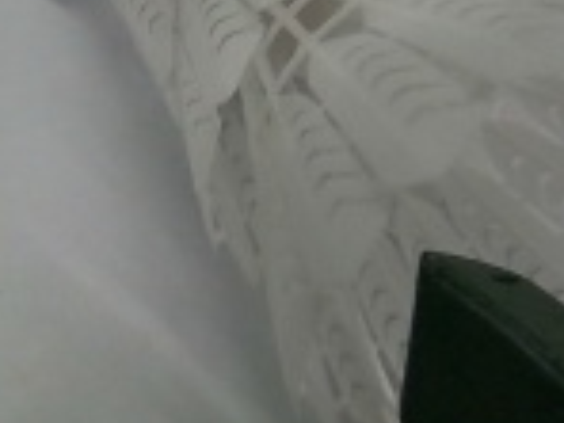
> Tell me how far into the scene point (173, 142) sits, measured from the camera.
Point (173, 142) is at a depth of 14.6 centimeters.
> Check whether the distance from the camera to point (238, 333) exceeds 20 centimeters. Answer yes or no.
no
> I need to know: is point (371, 356) over 20 centimeters from the camera? Answer yes or no.
no
> depth check: point (421, 379) beyond point (85, 93)? Answer yes or no.
no
> depth from camera for point (104, 245)
Point (104, 245) appears at a camera distance of 13.2 centimeters.
> Give me the depth of point (463, 47).
Point (463, 47) has a depth from the camera of 8.0 centimeters.
